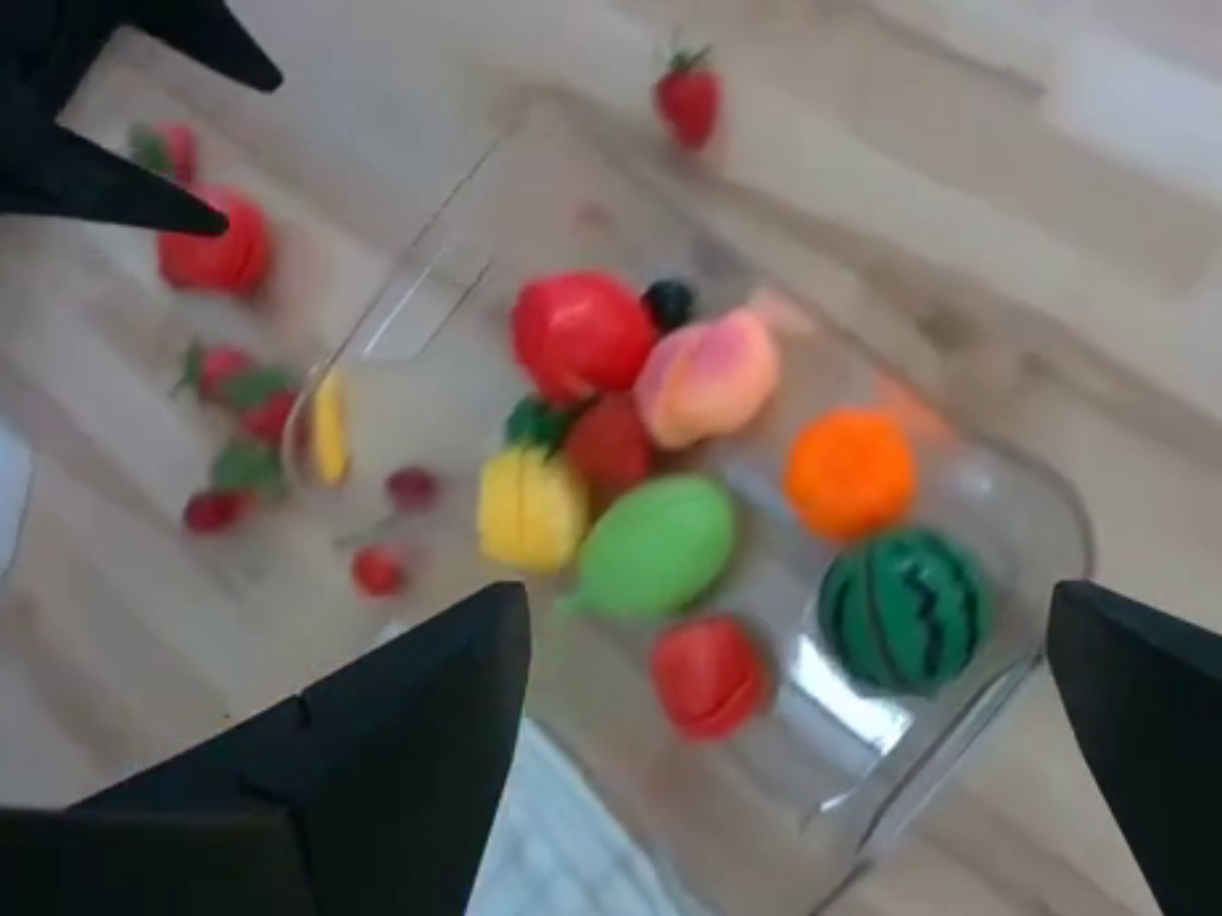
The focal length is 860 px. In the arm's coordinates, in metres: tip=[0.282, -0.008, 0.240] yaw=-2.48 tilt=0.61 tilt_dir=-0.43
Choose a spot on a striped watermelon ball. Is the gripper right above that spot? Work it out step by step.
Striped watermelon ball: pixel (909, 608)
Spot straight below the gripper: (939, 621)
Gap right in the picture ~ -0.009 m
Gap up in the picture ~ 0.005 m
Picture right, in the arm's axes = (cos(yaw), sin(yaw)) = (cos(-2.48), sin(-2.48)) = (-0.789, -0.614)
Picture up, in the arm's axes = (-sin(yaw), cos(yaw)) = (0.614, -0.789)
Move = gap right * picture right + gap up * picture up = -0.009 * (-0.789, -0.614) + 0.005 * (0.614, -0.789) = (0.010, 0.002) m
Goal = tip + move = (0.282, -0.008) + (0.010, 0.002) = (0.292, -0.006) m
Length of the move = sqrt(0.010**2 + 0.002**2) = 0.010 m
Lined up (within 0.02 m)? 0.010 < 0.02, so yes
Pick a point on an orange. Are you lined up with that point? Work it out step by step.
Orange: pixel (848, 471)
Spot straight below the gripper: (939, 621)
Gap right in the picture ~ -0.033 m
Gap up in the picture ~ 0.056 m
Picture right, in the arm's axes = (cos(yaw), sin(yaw)) = (cos(-2.48), sin(-2.48)) = (-0.789, -0.614)
Picture up, in the arm's axes = (-sin(yaw), cos(yaw)) = (0.614, -0.789)
Move = gap right * picture right + gap up * picture up = -0.033 * (-0.789, -0.614) + 0.056 * (0.614, -0.789) = (0.060, -0.024) m
Goal = tip + move = (0.282, -0.008) + (0.060, -0.024) = (0.342, -0.032) m
Length of the move = sqrt(0.060**2 + (-0.024)**2) = 0.065 m
Lined up (within 0.02 m)? 0.065 >= 0.02, so no
